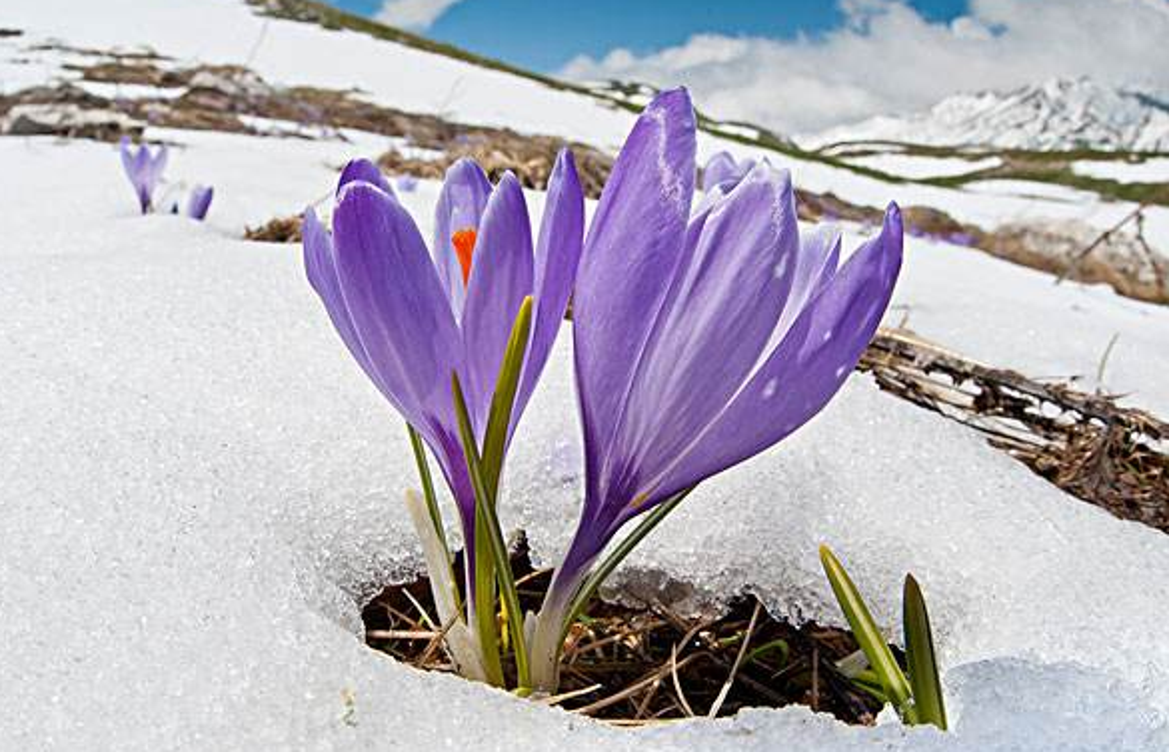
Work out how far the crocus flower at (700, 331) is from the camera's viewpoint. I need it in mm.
About 248 millimetres.
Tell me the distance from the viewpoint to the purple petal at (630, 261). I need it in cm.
It's about 24.7 centimetres away.
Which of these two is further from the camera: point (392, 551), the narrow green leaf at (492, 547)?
point (392, 551)
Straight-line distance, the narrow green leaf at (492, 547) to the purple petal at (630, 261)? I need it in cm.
My estimate is 5.4 centimetres.
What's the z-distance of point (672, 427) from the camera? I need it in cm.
25.6 centimetres, roughly.
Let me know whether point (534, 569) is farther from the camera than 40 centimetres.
no
